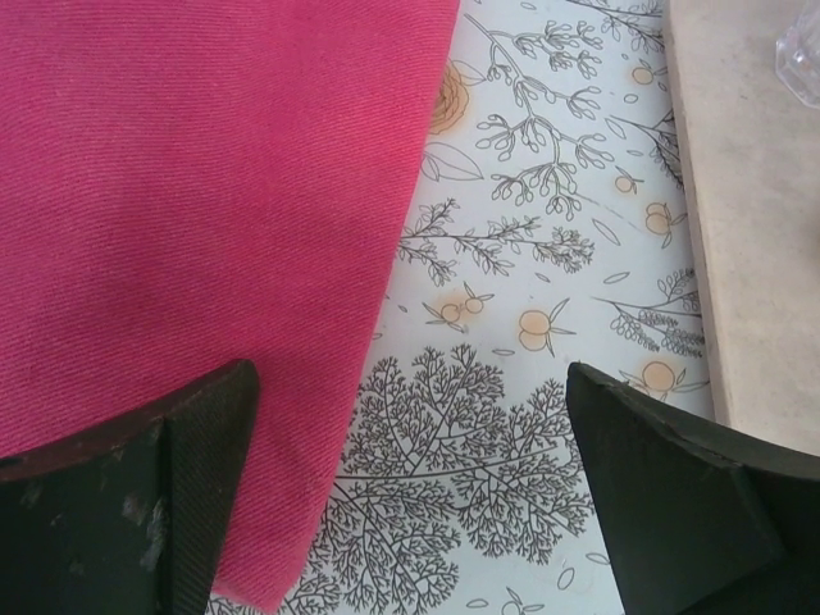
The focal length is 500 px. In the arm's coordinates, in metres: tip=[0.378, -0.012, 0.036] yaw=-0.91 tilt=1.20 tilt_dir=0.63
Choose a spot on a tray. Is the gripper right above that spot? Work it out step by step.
Tray: pixel (750, 205)
Going straight down, the gripper lands at: (404, 385)
Gap right in the picture ≈ 0.136 m
Gap up in the picture ≈ 0.072 m
Picture right, in the arm's axes = (cos(yaw), sin(yaw)) = (cos(-0.91), sin(-0.91)) = (0.614, -0.790)
Picture up, in the arm's axes = (-sin(yaw), cos(yaw)) = (0.790, 0.614)
Move = gap right × picture right + gap up × picture up = 0.136 × (0.614, -0.790) + 0.072 × (0.790, 0.614) = (0.140, -0.063) m
Goal = tip + move = (0.378, -0.012) + (0.140, -0.063) = (0.518, -0.075) m
Distance to move = √(0.140² + (-0.063)²) = 0.154 m
Lined up (within 0.02 m)? 0.154 ≥ 0.02, so no
